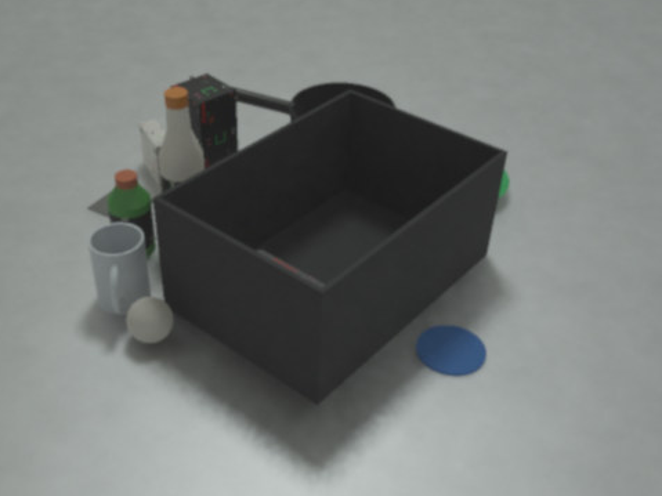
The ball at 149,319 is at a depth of 988 mm.
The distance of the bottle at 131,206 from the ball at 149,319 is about 189 mm.
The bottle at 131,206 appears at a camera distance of 1103 mm.
